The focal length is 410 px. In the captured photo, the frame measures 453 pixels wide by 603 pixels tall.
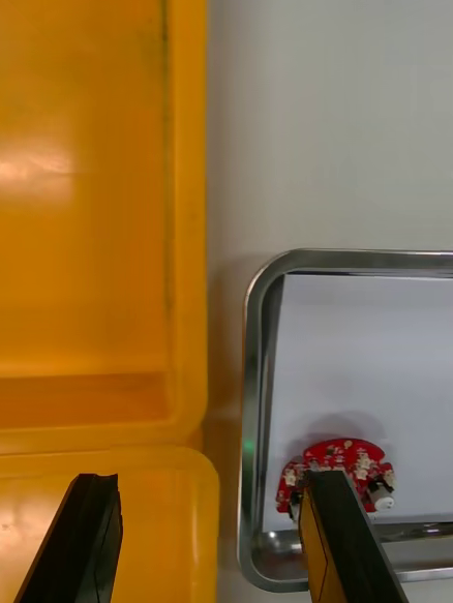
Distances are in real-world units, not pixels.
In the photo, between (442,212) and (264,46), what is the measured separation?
0.569ft

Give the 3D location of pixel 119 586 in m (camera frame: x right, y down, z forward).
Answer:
(-0.085, 0.225, 0.319)

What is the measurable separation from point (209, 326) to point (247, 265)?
2.02 inches

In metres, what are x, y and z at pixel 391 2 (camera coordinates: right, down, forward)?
(0.111, -0.200, 0.269)

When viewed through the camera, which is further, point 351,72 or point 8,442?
point 351,72

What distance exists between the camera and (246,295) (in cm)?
26.2

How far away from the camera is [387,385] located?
1.049 ft

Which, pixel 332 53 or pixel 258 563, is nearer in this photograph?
pixel 332 53

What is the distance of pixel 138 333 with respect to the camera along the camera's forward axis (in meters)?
0.28

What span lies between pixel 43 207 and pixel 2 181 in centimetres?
3.0

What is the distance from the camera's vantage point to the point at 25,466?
8.80 inches

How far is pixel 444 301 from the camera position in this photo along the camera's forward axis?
1.025 feet

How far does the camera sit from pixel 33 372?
27.9 cm

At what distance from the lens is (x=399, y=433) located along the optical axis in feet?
1.08

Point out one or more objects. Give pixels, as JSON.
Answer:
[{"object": "board", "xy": [341, 464]}]

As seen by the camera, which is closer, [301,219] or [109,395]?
[109,395]

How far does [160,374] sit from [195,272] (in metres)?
0.10

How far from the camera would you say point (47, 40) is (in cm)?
24.2
